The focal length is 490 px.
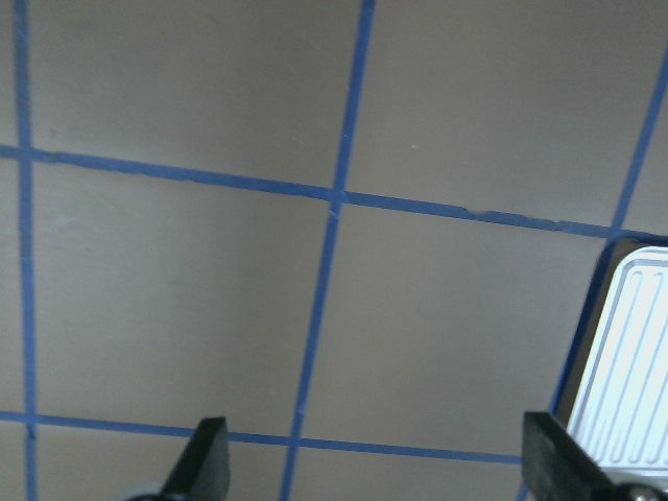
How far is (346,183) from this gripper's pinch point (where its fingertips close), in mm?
253

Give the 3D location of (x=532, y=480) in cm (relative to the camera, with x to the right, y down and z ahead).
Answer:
(5.6, 6.5, 13.8)

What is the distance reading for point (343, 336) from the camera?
1.411 ft

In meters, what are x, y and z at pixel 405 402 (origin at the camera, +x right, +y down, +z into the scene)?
(0.065, 0.143, 0.456)

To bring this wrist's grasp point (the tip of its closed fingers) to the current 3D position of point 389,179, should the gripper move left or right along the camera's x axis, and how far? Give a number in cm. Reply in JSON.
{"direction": "right", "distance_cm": 3.1}

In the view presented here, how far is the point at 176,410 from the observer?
17.50 inches

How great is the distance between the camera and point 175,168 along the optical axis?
0.38 m

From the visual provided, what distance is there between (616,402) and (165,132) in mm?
475

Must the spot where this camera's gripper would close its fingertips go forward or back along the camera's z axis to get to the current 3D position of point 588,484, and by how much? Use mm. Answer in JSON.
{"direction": "back", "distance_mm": 51}

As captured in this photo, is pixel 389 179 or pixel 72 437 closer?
pixel 389 179

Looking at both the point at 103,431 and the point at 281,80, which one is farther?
the point at 103,431

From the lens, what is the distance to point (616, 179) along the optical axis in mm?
399

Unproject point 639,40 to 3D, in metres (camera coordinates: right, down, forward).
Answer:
(0.230, -0.160, 0.365)

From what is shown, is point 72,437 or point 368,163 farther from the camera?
point 72,437

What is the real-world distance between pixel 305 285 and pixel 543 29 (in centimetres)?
27.0

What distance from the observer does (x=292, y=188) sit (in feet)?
1.27

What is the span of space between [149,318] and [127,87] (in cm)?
18.8

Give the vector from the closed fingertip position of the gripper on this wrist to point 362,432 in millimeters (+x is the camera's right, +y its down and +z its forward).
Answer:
(14, 116, 303)

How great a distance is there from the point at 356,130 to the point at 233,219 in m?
0.12

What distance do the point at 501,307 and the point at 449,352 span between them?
6.2cm

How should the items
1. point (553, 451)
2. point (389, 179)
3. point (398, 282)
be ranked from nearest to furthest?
point (553, 451)
point (389, 179)
point (398, 282)

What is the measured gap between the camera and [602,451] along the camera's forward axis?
1.590ft

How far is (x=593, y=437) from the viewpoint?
47.8 cm

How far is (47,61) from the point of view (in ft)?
1.14

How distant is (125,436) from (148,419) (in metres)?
0.03

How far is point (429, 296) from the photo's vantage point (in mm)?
423

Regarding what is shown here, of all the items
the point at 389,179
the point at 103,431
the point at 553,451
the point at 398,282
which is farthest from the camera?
the point at 103,431
